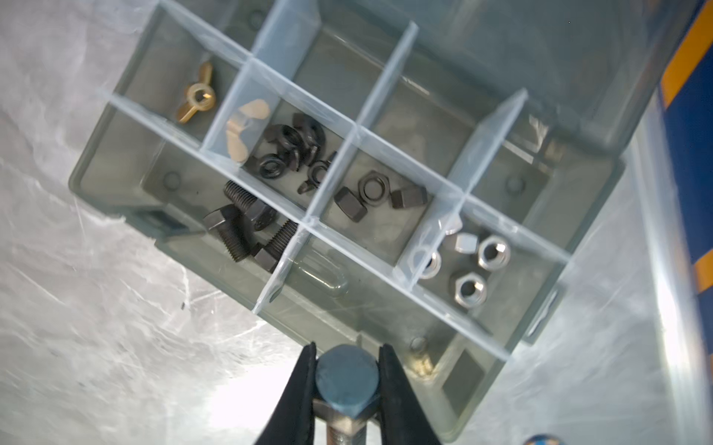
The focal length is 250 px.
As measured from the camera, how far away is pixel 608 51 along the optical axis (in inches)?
7.50

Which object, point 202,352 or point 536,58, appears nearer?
point 536,58

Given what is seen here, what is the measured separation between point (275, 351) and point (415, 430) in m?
0.182

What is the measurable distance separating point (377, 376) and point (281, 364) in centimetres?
16.2

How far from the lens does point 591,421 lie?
0.657 feet

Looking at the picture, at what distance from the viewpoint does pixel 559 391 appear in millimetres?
201

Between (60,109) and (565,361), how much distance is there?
1.526ft

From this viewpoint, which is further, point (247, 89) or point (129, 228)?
point (129, 228)

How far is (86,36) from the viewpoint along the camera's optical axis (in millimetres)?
211

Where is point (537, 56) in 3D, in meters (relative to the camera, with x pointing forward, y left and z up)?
(0.193, -0.146, 0.116)

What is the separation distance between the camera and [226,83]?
203 millimetres

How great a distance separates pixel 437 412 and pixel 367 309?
0.261 feet

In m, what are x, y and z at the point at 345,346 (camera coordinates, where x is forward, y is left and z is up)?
(0.091, 0.001, -0.044)

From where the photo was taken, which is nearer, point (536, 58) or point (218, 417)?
point (536, 58)

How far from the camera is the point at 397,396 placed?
0.068m

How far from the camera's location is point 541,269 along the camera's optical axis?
16.1cm

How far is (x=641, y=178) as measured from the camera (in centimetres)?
19.3
